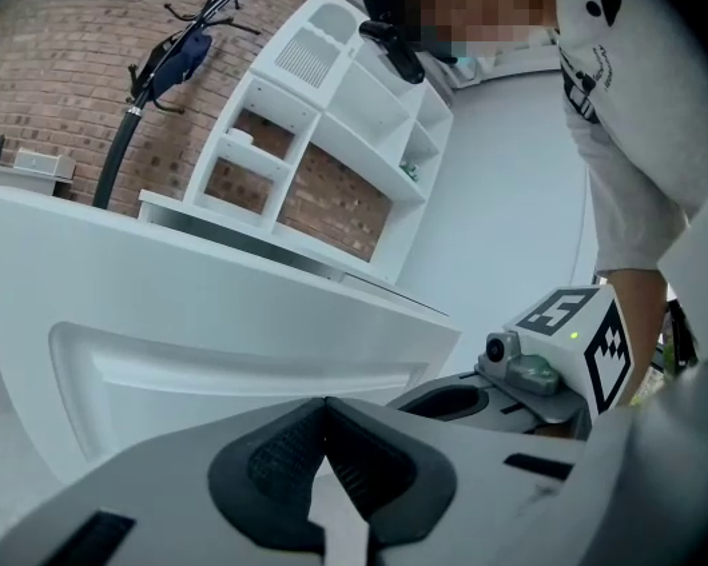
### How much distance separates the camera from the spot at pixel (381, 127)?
41.1 inches

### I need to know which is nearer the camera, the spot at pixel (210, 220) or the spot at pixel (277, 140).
the spot at pixel (210, 220)

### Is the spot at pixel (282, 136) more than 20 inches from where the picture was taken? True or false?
true

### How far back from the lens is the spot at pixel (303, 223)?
42.1 inches

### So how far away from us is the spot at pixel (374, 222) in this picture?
53.5 inches

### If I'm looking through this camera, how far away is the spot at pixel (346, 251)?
50.8 inches

